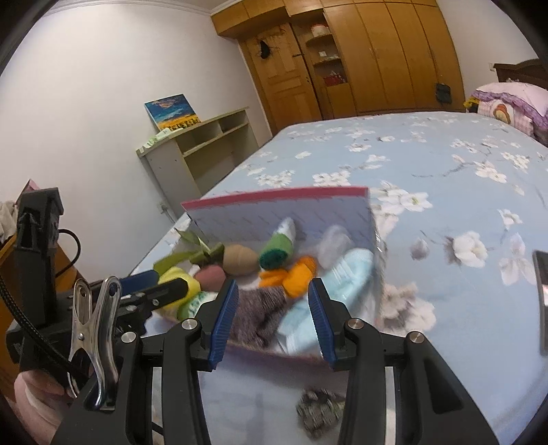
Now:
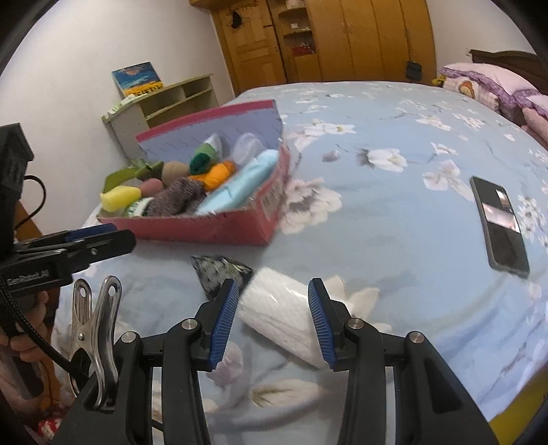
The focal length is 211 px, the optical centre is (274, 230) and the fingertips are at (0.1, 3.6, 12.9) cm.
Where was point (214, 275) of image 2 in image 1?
[319, 415]
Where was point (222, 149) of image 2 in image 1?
[296, 234]
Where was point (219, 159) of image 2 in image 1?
[294, 250]
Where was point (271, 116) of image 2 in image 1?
[361, 205]
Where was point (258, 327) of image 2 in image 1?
out of view
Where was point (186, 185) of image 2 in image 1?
[266, 298]
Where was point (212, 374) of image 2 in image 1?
out of view
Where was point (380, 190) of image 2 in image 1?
[468, 297]
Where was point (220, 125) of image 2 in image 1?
[293, 206]
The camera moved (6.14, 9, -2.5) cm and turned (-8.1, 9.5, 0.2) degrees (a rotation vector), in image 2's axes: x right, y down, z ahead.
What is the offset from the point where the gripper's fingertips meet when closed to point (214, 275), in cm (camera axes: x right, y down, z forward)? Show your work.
In image 1: (319, 415)
Lens distortion: too large to triangulate
Depth by eye ≈ 15.4 cm
Right of the camera ≈ -4.5 cm
Down from the camera ≈ 3.4 cm
Offset = (right, down, depth) - fingertips = (-4.5, 3.4, 15.4) - (0.1, 3.6, 12.9) = (-4.6, -0.2, 2.5) cm
Would closing now pinch that exact spot? no
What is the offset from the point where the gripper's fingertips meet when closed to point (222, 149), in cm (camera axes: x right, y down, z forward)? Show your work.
In image 1: (296, 234)
Lens distortion: too large to triangulate
Depth by eye ≈ 31.3 cm
Right of the camera ≈ -8.3 cm
Down from the camera ≈ -12.9 cm
Offset = (right, down, depth) - fingertips = (-8.3, -12.9, 31.3) - (0.1, 3.6, 12.9) = (-8.4, -16.5, 18.4) cm
Would closing now pinch that exact spot? no
